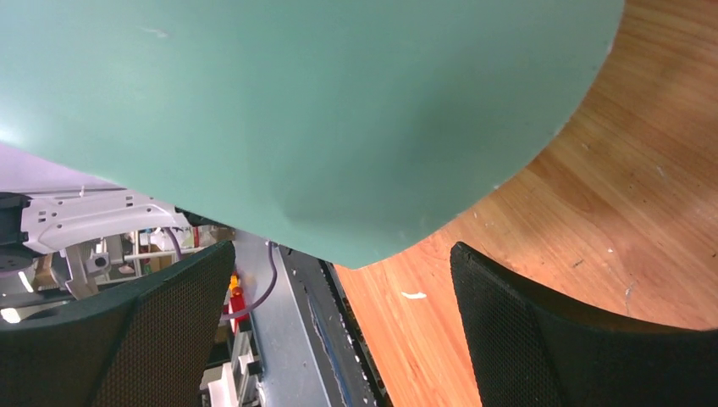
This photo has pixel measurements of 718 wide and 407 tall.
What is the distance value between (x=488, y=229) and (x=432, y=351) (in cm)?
11.9

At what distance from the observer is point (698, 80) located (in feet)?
0.449

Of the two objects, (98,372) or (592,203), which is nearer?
(98,372)

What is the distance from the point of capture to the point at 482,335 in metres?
0.111

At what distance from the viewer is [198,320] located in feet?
0.379

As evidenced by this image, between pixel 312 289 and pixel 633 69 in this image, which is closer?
pixel 633 69

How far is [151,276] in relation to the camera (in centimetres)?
10.2

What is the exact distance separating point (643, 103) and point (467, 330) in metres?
0.122

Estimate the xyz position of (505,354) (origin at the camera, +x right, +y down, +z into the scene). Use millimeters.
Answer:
(39, 40, 94)

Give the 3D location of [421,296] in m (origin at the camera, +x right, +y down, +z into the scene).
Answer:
(0.053, 0.077, 0.295)

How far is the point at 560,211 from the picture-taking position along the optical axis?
7.39 inches

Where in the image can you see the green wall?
(297, 102)

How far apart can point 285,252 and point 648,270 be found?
0.503 metres

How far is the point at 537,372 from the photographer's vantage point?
0.254 ft

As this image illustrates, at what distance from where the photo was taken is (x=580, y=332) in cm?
6.3

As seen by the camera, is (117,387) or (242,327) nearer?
(117,387)

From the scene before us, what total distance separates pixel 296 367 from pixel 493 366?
0.555 metres

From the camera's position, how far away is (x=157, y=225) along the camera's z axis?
20.33 inches
